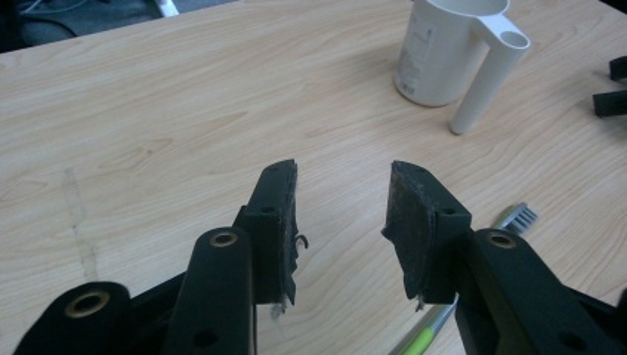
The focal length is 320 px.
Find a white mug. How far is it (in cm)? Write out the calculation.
Position in the image: (453, 25)
Edges: (411, 18), (504, 82)
Apparent size = √((504 - 411)² + (82 - 18)²) = 113 px
True size ≈ 9.4 cm
Distance = focal length · true size / apparent size = 320 · 9.4 / 113 = 26.6 cm
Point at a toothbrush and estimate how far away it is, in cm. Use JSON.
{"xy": [516, 218], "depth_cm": 24.7}
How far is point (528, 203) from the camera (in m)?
0.27
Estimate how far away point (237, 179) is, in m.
0.26
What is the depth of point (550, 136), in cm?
31.5
